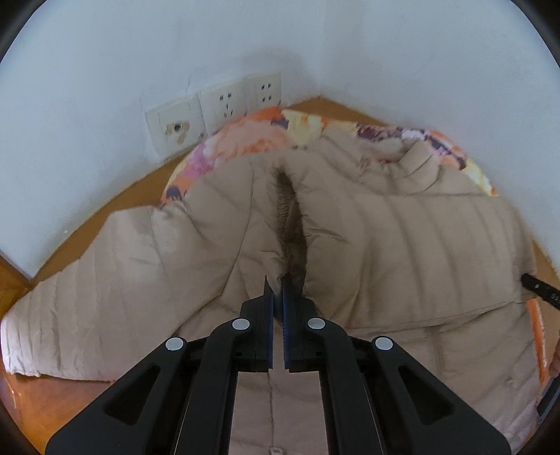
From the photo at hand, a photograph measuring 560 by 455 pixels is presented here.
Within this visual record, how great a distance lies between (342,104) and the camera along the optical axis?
447 millimetres

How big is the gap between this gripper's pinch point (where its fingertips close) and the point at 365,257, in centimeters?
6.3

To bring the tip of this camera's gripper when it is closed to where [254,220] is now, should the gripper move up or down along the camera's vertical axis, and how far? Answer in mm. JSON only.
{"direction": "up", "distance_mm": 44}

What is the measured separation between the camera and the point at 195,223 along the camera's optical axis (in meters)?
0.190

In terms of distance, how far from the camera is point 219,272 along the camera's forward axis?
0.530 feet

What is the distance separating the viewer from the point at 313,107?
42.8 centimetres

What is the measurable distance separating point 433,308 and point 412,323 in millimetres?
23

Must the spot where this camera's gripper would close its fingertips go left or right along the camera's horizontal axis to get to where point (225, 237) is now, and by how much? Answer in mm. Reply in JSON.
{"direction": "left", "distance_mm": 46}

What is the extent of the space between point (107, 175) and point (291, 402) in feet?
1.161

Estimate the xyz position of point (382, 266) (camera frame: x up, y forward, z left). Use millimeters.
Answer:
(-25, 139, -73)

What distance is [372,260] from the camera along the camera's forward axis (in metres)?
0.141

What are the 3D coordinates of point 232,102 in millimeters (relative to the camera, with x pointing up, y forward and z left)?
(222, 320, 81)

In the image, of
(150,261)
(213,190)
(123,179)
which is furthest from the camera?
(123,179)

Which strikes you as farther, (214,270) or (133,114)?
(133,114)

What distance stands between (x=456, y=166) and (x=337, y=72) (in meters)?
0.338

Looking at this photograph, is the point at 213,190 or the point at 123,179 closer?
the point at 213,190

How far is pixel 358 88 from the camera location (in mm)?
389

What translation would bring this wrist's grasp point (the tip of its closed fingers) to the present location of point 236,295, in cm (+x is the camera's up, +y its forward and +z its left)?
(-1.4, 2.3, 3.1)

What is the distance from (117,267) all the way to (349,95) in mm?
542

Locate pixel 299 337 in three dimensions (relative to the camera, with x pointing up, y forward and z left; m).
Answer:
(-0.040, 0.074, -0.008)

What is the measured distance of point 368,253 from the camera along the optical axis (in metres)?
0.143

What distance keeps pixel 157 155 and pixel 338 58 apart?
0.436 meters

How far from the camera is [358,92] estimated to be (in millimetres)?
398

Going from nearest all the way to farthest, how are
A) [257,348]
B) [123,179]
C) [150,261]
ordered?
[257,348]
[150,261]
[123,179]

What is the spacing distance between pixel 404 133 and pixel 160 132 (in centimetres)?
40.8

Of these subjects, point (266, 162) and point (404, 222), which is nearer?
point (404, 222)

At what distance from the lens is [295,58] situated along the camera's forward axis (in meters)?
0.346
